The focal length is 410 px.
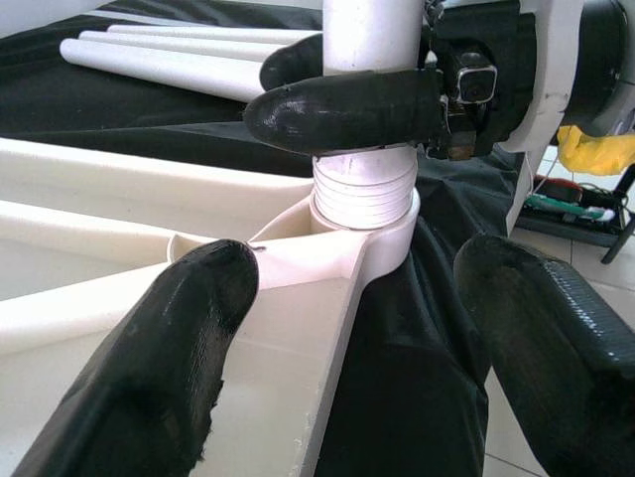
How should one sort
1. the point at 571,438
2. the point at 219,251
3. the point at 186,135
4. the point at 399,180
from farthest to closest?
the point at 186,135 → the point at 399,180 → the point at 219,251 → the point at 571,438

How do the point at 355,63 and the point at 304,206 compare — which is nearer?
the point at 355,63

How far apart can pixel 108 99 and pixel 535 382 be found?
0.416 m

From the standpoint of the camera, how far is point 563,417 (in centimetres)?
6.4

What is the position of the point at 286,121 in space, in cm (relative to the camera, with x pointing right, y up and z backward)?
(-1.1, 3.7, -12.8)

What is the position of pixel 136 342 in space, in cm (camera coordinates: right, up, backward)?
(-2.8, -1.6, -6.0)

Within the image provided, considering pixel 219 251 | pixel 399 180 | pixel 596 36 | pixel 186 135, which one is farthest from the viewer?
pixel 186 135

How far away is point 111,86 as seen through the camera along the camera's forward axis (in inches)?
15.52

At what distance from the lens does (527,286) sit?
72 mm

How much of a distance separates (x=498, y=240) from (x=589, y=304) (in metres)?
0.026

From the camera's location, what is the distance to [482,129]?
14.1 cm

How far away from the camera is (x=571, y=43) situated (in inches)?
4.83

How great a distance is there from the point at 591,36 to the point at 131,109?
34.7 centimetres

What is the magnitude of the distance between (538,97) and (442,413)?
11.6cm

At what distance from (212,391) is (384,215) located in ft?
0.410

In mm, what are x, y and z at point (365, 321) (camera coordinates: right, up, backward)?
(20, -38, -182)

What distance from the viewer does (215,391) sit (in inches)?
2.88

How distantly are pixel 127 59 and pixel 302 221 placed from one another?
0.299m

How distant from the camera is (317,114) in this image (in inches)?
4.96

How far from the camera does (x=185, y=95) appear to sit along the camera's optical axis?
367 millimetres

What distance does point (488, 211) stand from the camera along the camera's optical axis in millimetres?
253

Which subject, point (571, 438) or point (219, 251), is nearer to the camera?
point (571, 438)

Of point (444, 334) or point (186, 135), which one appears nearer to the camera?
point (444, 334)
